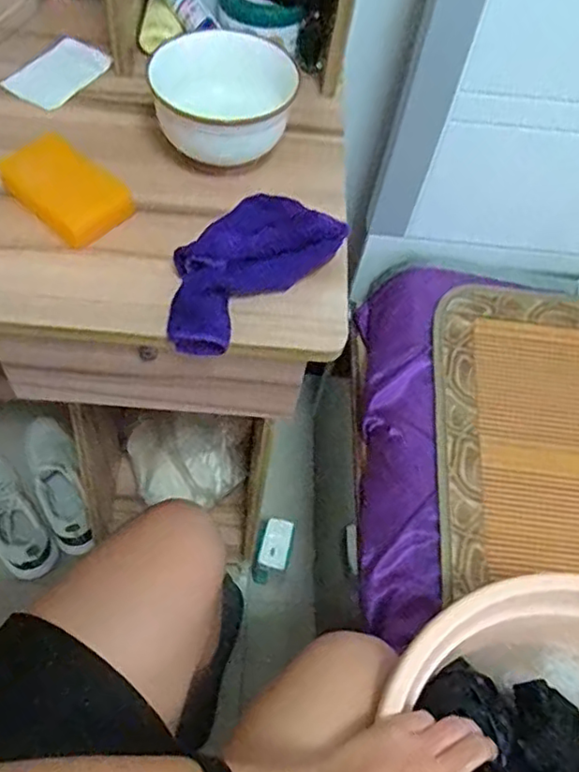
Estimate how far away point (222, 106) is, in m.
0.520
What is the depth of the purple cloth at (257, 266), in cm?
49.3
